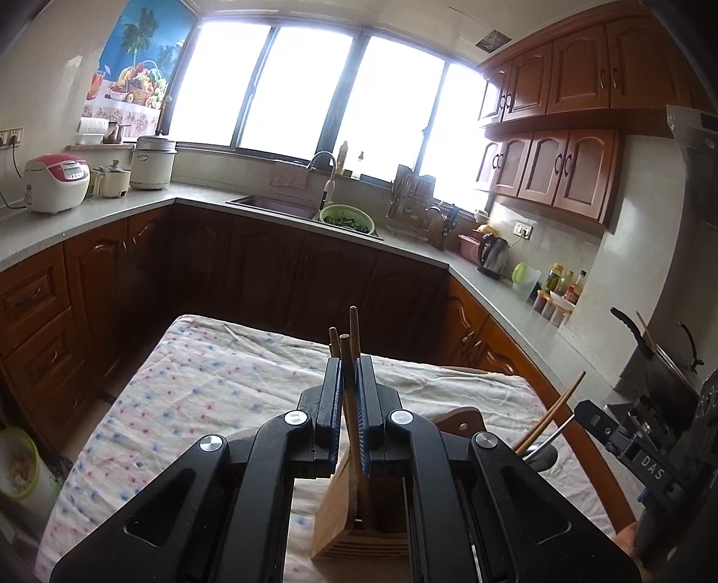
Question: how far away is the point at 479,152 from the camera in this shot
Tell me briefly.
Answer: Looks like 5.3 feet.

Question: Which one is closer to the lens, the point at 182,296 or the point at 385,178, in this image? Answer in a sentence.
Answer: That's the point at 182,296.

Question: Find the distance between the point at 437,157 and the camera. Tell me briefly.
Answer: Somewhere near 5.9 feet.

Question: Camera-to-point at 516,284 range? Answer in a sentence.
Answer: It's roughly 3.9 feet from the lens.

Question: Who's closer to the camera, the point at 353,186 or the point at 574,312? Tell me briefly.
Answer: Looks like the point at 574,312.

